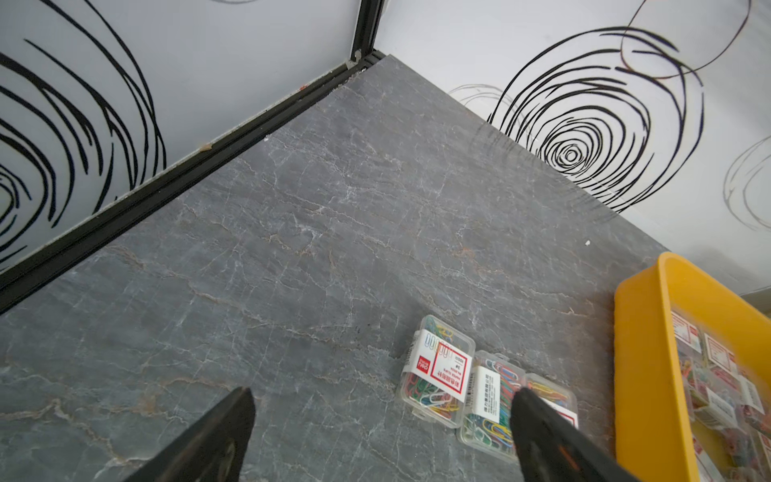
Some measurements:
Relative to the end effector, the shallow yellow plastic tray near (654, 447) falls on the right.
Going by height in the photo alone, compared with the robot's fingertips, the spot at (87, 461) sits lower.
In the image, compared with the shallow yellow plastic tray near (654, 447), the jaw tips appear higher.
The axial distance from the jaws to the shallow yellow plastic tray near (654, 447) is 0.064 m.
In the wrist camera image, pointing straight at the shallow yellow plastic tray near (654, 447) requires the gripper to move down.
